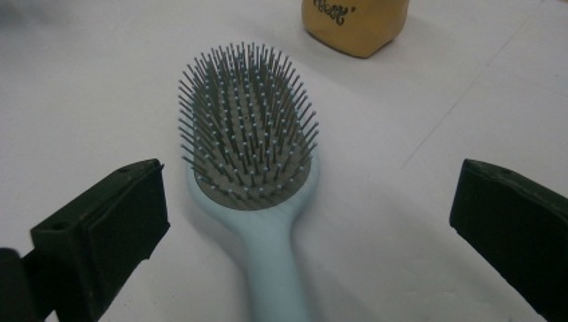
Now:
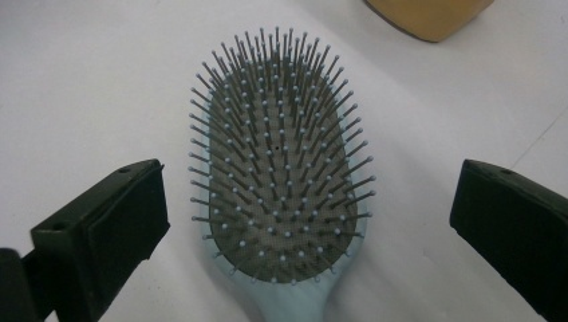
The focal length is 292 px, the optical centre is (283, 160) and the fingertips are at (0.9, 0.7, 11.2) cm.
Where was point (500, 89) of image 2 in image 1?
[415, 85]
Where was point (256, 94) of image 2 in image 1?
[230, 92]
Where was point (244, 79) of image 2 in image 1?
[222, 81]
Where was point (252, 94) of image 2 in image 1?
[226, 92]
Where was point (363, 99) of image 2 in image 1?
[315, 97]
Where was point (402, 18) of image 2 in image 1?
[337, 41]
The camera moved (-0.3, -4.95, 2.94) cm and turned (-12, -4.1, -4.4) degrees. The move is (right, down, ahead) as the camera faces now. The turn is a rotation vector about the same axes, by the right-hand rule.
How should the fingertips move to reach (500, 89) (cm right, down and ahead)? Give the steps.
Match in image 1: (415, 85)
Lens distortion: small
Without the rotation = (415, 85) rotated by (12, 4.1, 4.4) degrees = (462, 24)
Parallax in y = 24 - 89 = -65 px
Pixels from centre = 24 - 160 = -136 px
Depth = (focal length * move down - pixels from centre * move ahead) / parallax = (292 * (-4.95) - (-136) * 2.94) / (-65) = (-1445.4 - (-399.84)) / (-65) = -1045.56 / (-65) = 16.1 cm
Right of the camera ≈ 12.1 cm
Down from the camera ≈ -4.0 cm
From the fingertips = (right, down, depth) - fingertips = (12.1, -4.0, 16.1) - (0.9, 0.7, 11.2) = (11.2, -4.7, 4.9) cm
Between the fingers? no
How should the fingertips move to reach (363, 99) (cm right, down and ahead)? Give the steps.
Match in image 1: (315, 97)
Lens distortion: small
Without the rotation = (315, 97) rotated by (12, 4.1, 4.4) degrees = (347, 32)
Parallax in y = 32 - 99 = -67 px
Pixels from centre = 32 - 160 = -128 px
Depth = (focal length * move down - pixels from centre * move ahead) / parallax = (292 * (-4.95) - (-128) * 2.94) / (-67) = (-1445.4 - (-376.32)) / (-67) = -1069.08 / (-67) = 16.0 cm
Right of the camera = (x - centre x) * depth / focal length = (363 - 283) * 16.0 / 292 = 4.4 cm
Down from the camera = (y - centre y) * depth / focal length = (99 - 160) * 16.0 / 292 = -3.3 cm
From the fingertips = (right, down, depth) - fingertips = (4.4, -3.3, 16.0) - (0.9, 0.7, 11.2) = (3.5, -4.0, 4.8) cm
Between the fingers? no
